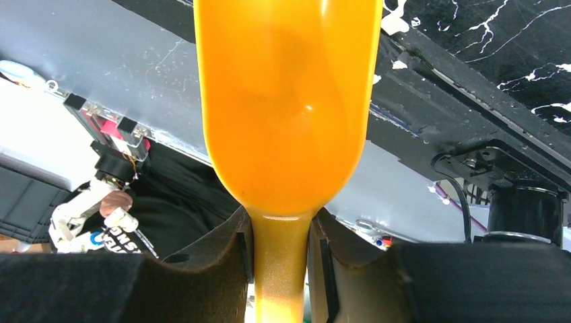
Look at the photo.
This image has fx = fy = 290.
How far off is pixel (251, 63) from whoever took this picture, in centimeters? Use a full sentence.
In camera coordinates, pixel (251, 63) has a depth of 9.8 cm.
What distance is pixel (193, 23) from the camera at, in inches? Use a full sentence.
From where the picture was taken, pixel (193, 23) is about 10.6 in away.
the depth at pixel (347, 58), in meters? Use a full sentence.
In camera coordinates, pixel (347, 58) has a depth of 0.097 m.
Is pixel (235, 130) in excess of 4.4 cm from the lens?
yes
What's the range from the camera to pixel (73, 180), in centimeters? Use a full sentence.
The depth of pixel (73, 180) is 174.4 cm.
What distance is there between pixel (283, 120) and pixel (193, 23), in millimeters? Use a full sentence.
The distance of pixel (283, 120) from pixel (193, 23) is about 218 mm.
